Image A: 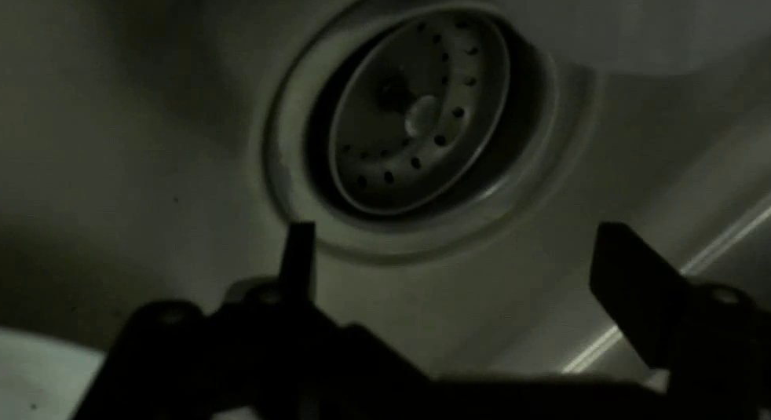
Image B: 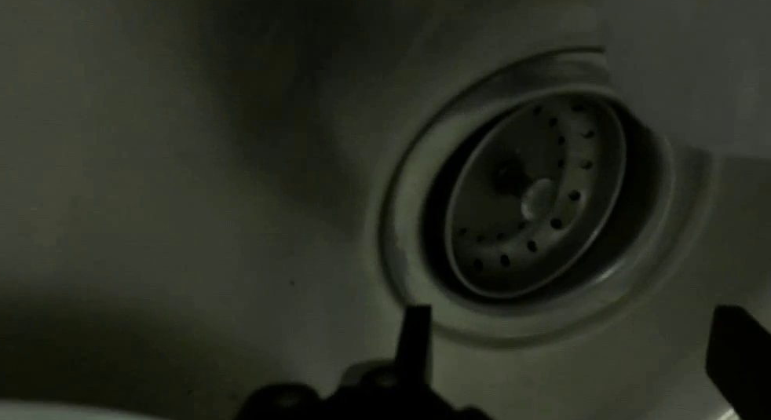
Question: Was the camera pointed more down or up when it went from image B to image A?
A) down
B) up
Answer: A

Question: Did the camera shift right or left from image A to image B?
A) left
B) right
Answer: A

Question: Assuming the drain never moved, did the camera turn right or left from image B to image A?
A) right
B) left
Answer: A

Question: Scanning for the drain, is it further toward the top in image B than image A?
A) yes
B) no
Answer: B

